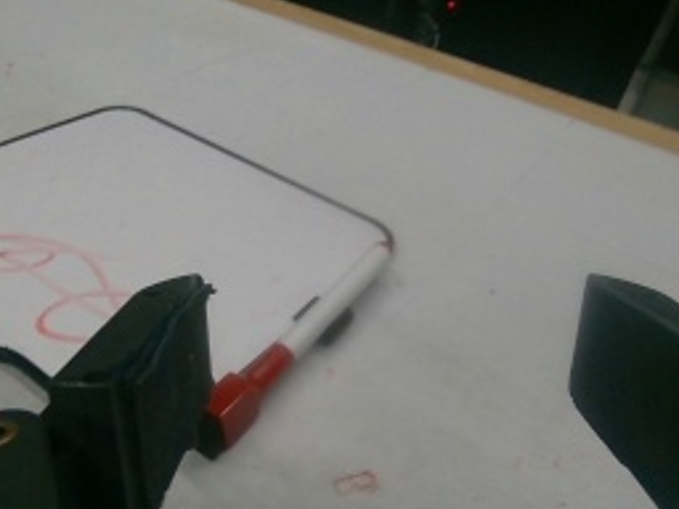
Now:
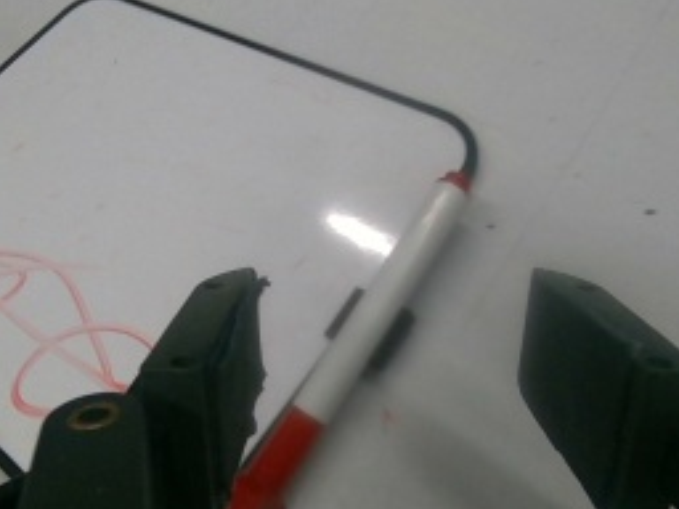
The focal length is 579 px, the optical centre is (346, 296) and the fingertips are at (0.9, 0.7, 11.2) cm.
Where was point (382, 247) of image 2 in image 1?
[331, 276]
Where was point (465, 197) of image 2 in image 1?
[389, 258]
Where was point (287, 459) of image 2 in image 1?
[272, 371]
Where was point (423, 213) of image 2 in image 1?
[363, 257]
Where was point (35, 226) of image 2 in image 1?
[65, 227]
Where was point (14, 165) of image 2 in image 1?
[48, 188]
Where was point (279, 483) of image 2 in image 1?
[264, 386]
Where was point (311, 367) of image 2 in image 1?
[286, 331]
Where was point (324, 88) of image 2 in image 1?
[293, 191]
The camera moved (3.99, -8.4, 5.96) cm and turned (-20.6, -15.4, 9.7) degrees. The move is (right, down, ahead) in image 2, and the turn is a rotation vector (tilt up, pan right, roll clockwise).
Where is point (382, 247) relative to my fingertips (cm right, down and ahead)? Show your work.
Match in image 1: (331, 276)
Lens distortion: small
Corrected for the turn = (331, 276) rotated by (20.6, 15.4, -9.7) degrees = (473, 40)
Disparity in y = 40 - 247 = -207 px
Pixels from centre = 40 - 296 = -256 px
Depth = (focal length × move down - pixels from centre × move ahead) / disparity = (579 × (-8.4) - (-256) × 5.96) / (-207) = (-4863.6 - (-1525.76)) / (-207) = -3337.84 / (-207) = 16.1 cm
Right of the camera = (x - centre x) × depth / focal length = (382 - 346) × 16.1 / 579 = 1.0 cm
Down from the camera = (y - centre y) × depth / focal length = (247 - 296) × 16.1 / 579 = -1.4 cm
From the fingertips = (right, down, depth) - fingertips = (1.0, -1.4, 16.1) - (0.9, 0.7, 11.2) = (0.1, -2.1, 4.9) cm
Would the fingertips close on that exact spot? no
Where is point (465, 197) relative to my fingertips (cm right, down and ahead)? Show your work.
Match in image 1: (389, 258)
Lens distortion: small
Corrected for the turn = (389, 258) rotated by (20.6, 15.4, -9.7) degrees = (539, 1)
Disparity in y = 1 - 197 = -196 px
Pixels from centre = 1 - 296 = -295 px
Depth = (focal length × move down - pixels from centre × move ahead) / disparity = (579 × (-8.4) - (-295) × 5.96) / (-196) = (-4863.6 - (-1758.2)) / (-196) = -3105.4 / (-196) = 15.8 cm
Right of the camera = (x - centre x) × depth / focal length = (465 - 346) × 15.8 / 579 = 3.2 cm
Down from the camera = (y - centre y) × depth / focal length = (197 - 296) × 15.8 / 579 = -2.7 cm
From the fingertips = (right, down, depth) - fingertips = (3.2, -2.7, 15.8) - (0.9, 0.7, 11.2) = (2.3, -3.4, 4.6) cm
Would the fingertips close on that exact spot? no
